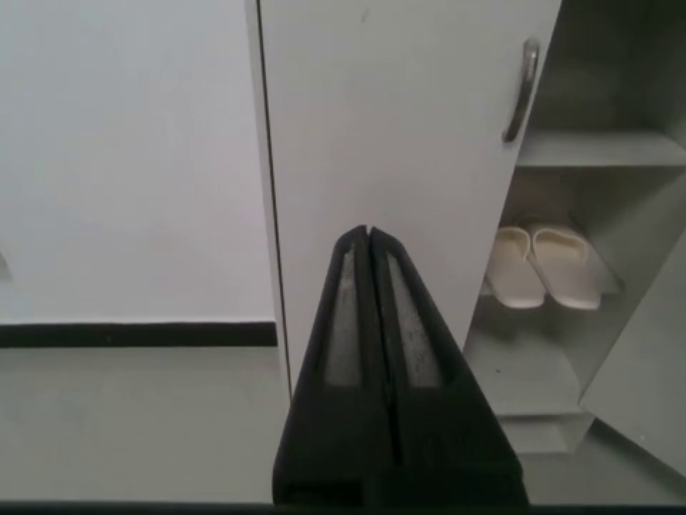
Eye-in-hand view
Query: distance from camera to the shelf at pixel (525,352)? Roughly is fine. Tell me briefly.
Result: 31 inches from the camera.
Query: How far back from the lens is point (13,89)? Roughly is fine. Tell me briefly.
Result: Approximately 24 inches.
Query: Find which of point (642,133) and point (259,266) lies farther from the camera. Answer in a sentence.
Result: The more distant is point (259,266).
Query: Give me the range from the camera to point (139,173). Roughly is fine. Tell me briefly.
Result: Depth: 27 inches.
